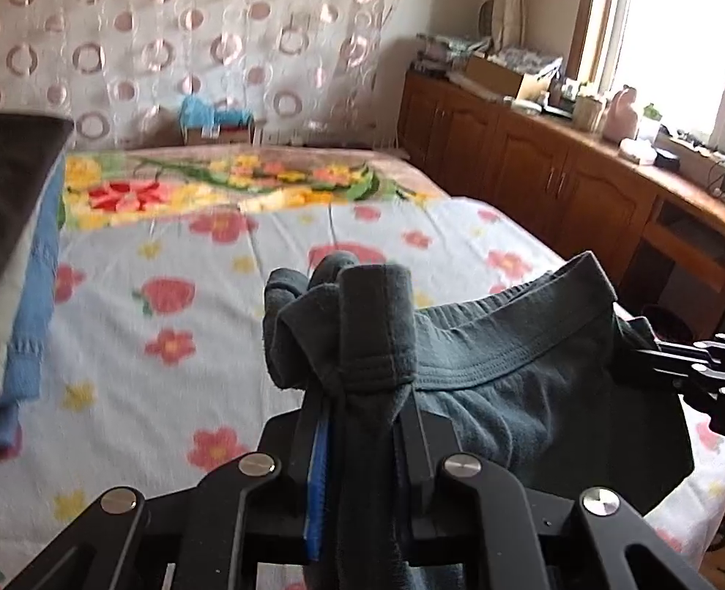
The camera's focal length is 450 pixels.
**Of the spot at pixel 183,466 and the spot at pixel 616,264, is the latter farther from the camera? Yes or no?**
Yes

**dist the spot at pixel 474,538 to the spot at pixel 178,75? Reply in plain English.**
2.059 m or so.

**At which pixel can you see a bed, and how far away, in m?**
225,335, 0.306 m

